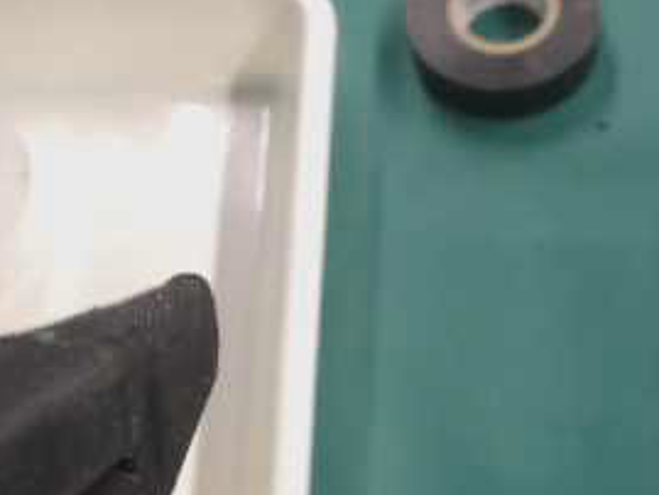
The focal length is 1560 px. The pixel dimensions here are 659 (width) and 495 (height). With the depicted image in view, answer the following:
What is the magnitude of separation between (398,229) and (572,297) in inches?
2.45

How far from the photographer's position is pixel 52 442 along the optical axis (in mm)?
126

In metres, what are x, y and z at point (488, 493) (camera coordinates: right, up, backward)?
(0.048, -0.074, -0.465)

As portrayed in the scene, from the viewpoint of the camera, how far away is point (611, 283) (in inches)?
19.41

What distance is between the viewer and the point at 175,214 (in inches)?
20.74

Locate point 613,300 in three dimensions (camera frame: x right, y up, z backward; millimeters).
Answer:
(90, -17, -490)

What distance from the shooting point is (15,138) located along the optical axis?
0.526m

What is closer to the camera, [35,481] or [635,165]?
[35,481]

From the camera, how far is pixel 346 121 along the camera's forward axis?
0.534m

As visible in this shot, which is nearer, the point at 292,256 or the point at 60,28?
the point at 292,256

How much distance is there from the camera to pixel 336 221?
1.695 feet

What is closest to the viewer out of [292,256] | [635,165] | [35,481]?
[35,481]

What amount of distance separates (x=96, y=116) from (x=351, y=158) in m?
0.092

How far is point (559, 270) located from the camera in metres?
0.498

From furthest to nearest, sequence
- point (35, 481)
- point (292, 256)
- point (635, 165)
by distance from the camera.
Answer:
point (635, 165) → point (292, 256) → point (35, 481)

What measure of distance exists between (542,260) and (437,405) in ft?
0.197

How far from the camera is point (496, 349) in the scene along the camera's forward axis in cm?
48.7

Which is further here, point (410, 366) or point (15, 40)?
point (15, 40)

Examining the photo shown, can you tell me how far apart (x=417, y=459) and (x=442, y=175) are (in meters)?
0.101

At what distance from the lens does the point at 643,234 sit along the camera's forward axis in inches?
19.69

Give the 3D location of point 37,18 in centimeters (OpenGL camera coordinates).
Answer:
(-9.8, 7.8, -53.9)

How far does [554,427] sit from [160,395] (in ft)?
1.091
